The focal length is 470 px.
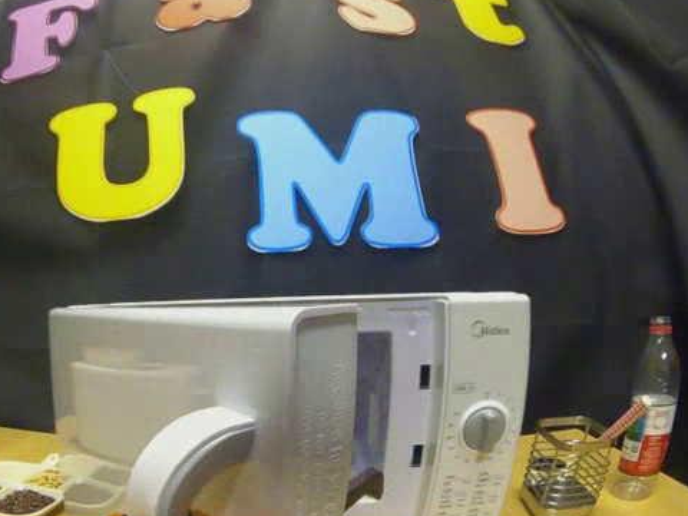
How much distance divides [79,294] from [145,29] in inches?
27.71

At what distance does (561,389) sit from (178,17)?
1136 millimetres

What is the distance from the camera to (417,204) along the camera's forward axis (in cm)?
81.4

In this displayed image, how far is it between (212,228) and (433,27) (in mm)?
738

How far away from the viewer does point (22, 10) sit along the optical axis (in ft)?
2.927

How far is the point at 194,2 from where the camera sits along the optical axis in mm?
917

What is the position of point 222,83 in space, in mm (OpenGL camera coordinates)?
(-202, 396, -848)

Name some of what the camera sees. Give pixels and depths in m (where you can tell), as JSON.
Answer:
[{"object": "plastic bottle", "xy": [660, 404]}, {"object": "white microwave", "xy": [439, 409], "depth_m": 0.326}, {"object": "wire holder", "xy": [565, 469]}, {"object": "divided tray", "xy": [7, 493], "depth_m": 0.320}]

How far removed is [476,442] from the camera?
32.2cm

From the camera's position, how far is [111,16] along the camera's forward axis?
895 mm

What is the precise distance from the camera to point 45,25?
2.881ft

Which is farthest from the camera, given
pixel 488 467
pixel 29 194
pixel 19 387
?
pixel 29 194

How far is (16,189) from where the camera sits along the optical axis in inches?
29.63

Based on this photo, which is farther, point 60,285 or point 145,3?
point 145,3

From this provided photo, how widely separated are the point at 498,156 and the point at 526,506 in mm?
682

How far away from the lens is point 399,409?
13.60 inches

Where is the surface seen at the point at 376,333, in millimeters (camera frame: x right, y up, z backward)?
(26, -63, -353)

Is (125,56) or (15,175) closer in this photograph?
(15,175)
